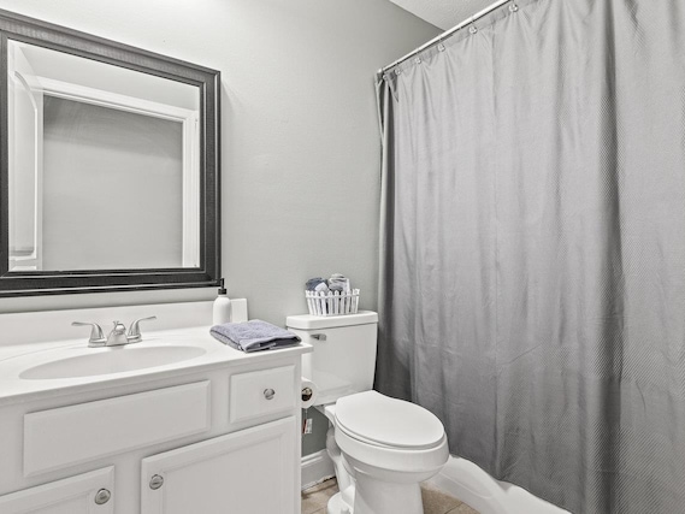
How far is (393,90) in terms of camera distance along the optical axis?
83.5 inches

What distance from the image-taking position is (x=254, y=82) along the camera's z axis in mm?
1745

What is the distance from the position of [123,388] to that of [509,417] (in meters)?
1.36

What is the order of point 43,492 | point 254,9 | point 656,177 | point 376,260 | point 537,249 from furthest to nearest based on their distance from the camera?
1. point 376,260
2. point 254,9
3. point 537,249
4. point 656,177
5. point 43,492

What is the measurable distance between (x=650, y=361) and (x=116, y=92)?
6.54ft

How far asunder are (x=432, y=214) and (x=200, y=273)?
3.53ft

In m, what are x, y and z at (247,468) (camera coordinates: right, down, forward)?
(-0.28, 0.63, 1.19)

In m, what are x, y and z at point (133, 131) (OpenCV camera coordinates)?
(-0.78, -0.47, 1.48)

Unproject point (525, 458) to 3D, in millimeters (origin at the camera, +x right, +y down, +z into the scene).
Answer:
(697, 766, 1509)

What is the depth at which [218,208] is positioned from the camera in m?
1.63

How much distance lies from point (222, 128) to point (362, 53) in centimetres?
94

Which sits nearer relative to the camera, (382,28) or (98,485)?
(98,485)

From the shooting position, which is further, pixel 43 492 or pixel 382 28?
pixel 382 28

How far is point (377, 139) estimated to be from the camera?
7.15ft

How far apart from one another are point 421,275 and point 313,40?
1255 millimetres

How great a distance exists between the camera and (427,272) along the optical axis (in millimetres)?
1908

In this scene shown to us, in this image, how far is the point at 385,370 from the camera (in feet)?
6.86

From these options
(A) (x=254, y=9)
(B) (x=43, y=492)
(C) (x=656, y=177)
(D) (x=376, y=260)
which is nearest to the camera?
(B) (x=43, y=492)

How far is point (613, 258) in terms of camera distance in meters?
1.28

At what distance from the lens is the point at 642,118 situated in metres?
1.21

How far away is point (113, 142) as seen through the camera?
1.44 meters

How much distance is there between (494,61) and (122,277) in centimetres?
167

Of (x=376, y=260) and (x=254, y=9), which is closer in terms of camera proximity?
(x=254, y=9)
